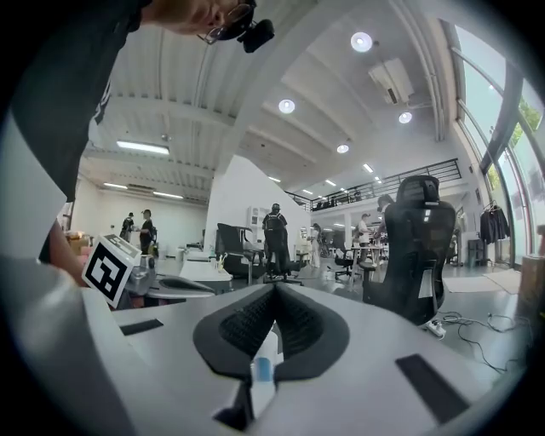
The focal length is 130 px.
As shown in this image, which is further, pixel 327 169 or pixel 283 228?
pixel 327 169

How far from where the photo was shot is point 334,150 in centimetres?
646.2

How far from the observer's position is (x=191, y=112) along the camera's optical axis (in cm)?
140.1

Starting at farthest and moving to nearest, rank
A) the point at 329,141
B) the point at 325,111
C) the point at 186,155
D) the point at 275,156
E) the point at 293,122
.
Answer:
the point at 275,156 → the point at 329,141 → the point at 293,122 → the point at 325,111 → the point at 186,155

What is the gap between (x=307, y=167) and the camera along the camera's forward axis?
8.062m

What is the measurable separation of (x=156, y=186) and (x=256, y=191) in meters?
3.676

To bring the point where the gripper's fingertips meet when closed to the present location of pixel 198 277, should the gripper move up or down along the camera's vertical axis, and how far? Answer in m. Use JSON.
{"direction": "down", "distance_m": 0.432}

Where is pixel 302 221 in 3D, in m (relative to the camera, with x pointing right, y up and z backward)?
(1.192, -0.056, -5.433)

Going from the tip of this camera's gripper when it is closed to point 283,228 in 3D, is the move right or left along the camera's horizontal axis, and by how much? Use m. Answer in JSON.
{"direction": "right", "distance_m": 0.136}

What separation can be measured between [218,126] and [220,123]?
76 millimetres

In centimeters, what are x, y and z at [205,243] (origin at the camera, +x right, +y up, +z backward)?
(-161.0, -54.7, -279.6)

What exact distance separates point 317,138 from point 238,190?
4957 mm

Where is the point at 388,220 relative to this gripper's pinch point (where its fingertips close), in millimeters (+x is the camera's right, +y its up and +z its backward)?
(660, 56, -497)

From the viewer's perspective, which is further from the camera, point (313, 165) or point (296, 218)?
point (313, 165)

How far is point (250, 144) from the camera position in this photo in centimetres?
590.4

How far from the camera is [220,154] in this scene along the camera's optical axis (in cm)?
265.6

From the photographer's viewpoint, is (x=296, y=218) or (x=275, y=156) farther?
(x=275, y=156)

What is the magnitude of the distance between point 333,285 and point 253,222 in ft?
9.562

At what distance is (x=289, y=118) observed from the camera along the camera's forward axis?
478.2cm

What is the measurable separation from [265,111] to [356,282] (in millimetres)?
6493

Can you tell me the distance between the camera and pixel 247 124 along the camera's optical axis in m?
1.636

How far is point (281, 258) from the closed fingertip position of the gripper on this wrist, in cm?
193.4

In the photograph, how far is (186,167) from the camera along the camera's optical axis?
116.32 inches

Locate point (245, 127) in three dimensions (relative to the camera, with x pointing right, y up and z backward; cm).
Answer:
(-43.5, 140.0, -167.8)

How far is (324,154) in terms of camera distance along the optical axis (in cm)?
693.3

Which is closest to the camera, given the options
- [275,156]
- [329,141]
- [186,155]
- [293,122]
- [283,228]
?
[283,228]

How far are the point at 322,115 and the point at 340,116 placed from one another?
2.616 ft
